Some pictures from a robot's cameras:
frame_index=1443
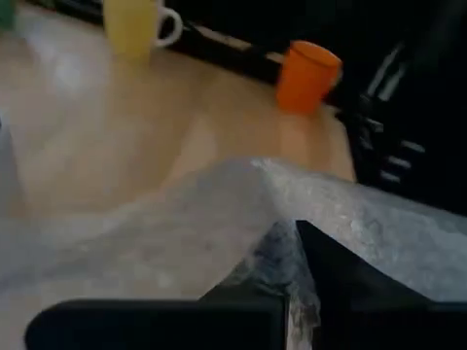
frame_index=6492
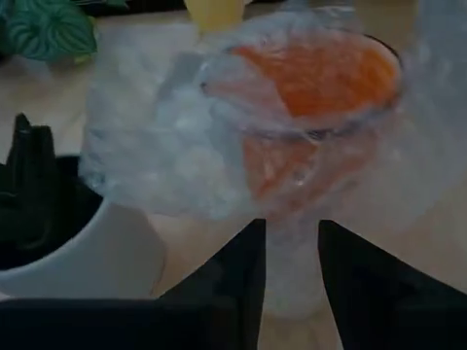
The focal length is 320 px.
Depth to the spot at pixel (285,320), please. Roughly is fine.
17 cm
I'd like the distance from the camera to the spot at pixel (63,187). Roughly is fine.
15 cm
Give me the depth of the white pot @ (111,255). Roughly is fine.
16 cm
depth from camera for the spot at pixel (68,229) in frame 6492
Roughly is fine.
15 cm
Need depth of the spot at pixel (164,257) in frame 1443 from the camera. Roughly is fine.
29 cm
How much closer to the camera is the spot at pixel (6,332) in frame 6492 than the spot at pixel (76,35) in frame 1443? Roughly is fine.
52 cm
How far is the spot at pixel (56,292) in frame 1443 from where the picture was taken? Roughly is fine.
25 cm
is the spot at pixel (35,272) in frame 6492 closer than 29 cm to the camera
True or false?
True
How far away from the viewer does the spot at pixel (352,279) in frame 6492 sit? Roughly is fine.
7 cm
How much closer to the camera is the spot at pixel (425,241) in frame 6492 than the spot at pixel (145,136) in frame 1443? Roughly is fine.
23 cm
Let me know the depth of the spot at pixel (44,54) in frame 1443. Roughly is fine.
49 cm
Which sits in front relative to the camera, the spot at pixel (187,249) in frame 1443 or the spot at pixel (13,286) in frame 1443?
The spot at pixel (13,286) in frame 1443
